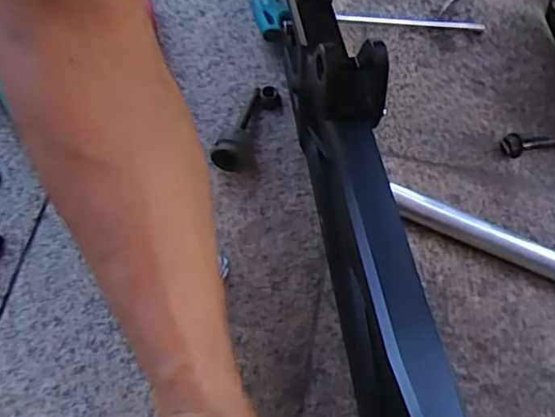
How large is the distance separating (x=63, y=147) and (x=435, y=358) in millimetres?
204

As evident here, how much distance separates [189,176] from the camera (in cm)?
30.7

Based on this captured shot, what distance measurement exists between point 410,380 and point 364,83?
170 mm

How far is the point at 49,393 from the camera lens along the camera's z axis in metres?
0.354

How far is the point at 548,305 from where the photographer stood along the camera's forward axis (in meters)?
0.396

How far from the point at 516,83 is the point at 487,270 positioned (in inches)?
6.63

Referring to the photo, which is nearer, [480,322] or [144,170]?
[144,170]

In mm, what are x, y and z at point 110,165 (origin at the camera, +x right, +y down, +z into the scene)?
(-82, -21, 280)

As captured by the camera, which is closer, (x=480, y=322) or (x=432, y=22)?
(x=480, y=322)

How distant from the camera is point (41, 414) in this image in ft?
1.148

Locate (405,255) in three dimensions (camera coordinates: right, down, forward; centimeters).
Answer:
(6.7, 2.4, 29.7)

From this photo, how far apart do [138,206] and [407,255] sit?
0.141 m

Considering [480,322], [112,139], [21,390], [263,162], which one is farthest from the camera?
[263,162]

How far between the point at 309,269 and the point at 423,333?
5.06 inches

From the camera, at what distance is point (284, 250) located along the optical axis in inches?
15.79

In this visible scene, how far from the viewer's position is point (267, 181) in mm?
423

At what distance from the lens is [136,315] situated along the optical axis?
0.297 m

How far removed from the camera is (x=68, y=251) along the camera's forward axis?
39.0cm

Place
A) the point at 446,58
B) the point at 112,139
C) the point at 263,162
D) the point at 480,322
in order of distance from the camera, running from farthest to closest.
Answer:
the point at 446,58, the point at 263,162, the point at 480,322, the point at 112,139

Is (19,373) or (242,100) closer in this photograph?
(19,373)

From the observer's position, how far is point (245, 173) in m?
0.425

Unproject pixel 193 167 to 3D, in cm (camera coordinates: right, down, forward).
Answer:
(-4.6, -2.2, 30.9)

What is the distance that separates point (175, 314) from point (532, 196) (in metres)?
0.288
